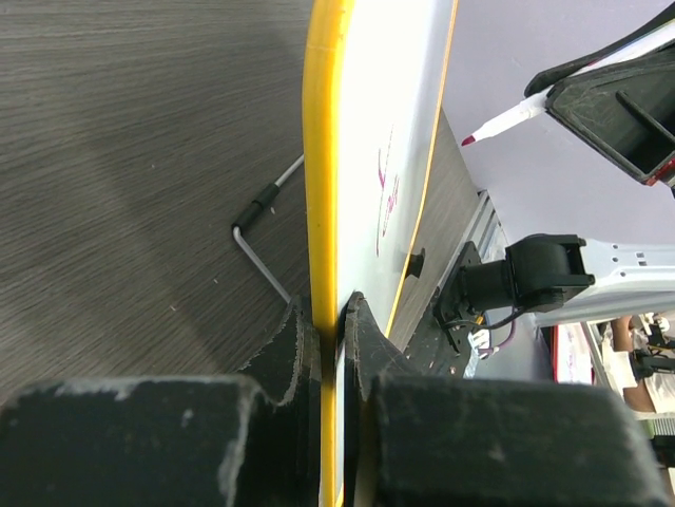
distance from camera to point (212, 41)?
30.8 cm
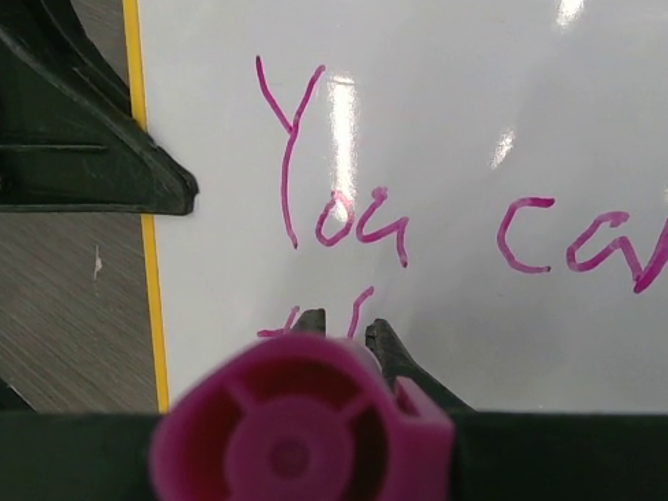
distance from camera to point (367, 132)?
16.3 cm
